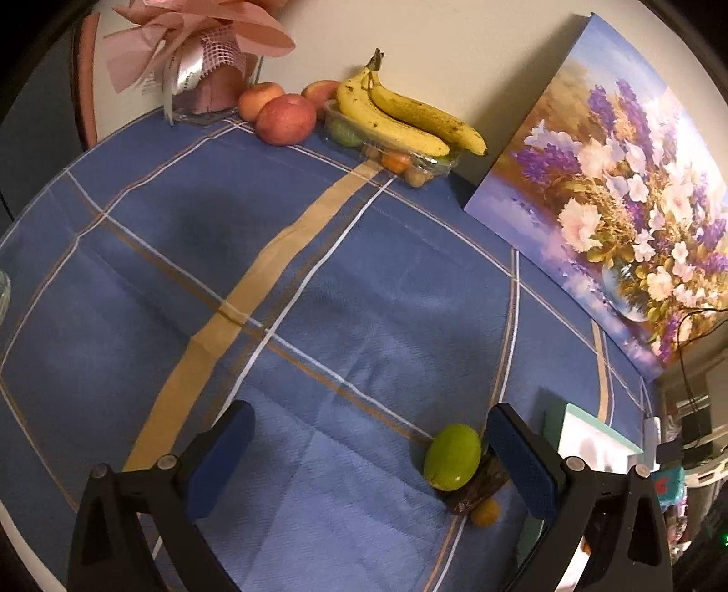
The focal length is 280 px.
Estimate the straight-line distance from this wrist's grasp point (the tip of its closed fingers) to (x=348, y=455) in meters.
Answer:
0.07

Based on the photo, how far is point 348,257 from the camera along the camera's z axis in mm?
244

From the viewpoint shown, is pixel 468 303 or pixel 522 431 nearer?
pixel 522 431

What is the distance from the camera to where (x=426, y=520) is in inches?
6.54

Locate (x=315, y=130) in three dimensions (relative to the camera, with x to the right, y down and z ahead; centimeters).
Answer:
(-7.6, -27.1, 32.7)

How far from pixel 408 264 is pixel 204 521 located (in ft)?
0.89

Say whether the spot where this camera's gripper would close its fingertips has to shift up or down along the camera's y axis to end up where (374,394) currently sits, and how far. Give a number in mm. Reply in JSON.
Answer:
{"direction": "down", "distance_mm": 19}

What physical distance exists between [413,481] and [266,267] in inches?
7.90

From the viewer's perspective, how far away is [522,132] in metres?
0.25

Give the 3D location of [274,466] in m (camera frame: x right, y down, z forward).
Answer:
(-0.060, 0.094, 0.155)

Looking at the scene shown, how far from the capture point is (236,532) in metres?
0.12

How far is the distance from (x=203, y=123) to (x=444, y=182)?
0.37m

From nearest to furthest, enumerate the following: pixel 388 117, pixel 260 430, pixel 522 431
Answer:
1. pixel 522 431
2. pixel 260 430
3. pixel 388 117

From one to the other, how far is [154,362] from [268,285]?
0.11 metres

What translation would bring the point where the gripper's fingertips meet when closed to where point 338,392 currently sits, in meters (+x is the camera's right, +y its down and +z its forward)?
(-0.020, 0.016, 0.060)

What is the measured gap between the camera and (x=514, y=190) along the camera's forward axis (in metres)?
0.30

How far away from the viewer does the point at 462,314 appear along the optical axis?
259mm

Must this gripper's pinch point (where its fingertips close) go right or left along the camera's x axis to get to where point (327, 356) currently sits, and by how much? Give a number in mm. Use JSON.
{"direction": "left", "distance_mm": 29}

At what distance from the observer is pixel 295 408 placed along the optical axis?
17.6cm

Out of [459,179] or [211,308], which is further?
[459,179]

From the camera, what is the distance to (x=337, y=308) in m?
0.22

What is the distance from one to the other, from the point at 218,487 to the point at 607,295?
20.47 inches

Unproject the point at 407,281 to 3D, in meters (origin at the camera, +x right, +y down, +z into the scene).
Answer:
(0.036, -0.036, 0.254)

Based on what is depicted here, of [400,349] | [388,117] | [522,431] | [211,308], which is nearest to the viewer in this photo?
[522,431]

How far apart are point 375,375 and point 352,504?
9.6 centimetres

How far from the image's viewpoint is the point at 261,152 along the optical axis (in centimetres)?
27.8

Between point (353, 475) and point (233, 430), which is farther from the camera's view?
point (353, 475)
